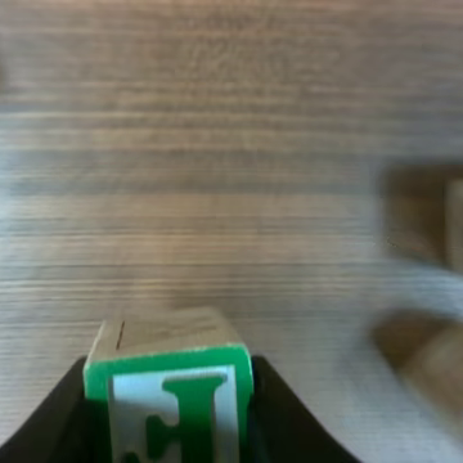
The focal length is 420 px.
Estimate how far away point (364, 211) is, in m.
0.13
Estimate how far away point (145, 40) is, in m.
0.12
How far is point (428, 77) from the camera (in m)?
0.12
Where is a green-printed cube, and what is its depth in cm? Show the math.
Pixel: (167, 371)
Edge pixels: (85, 385), (252, 385)
Span in pixels = 252 - 85 = 167 px
True span ~ 2.8 cm
Distance from the camera = focal length * true span / span in pixels = 420 * 2.8 / 167 = 7.0 cm
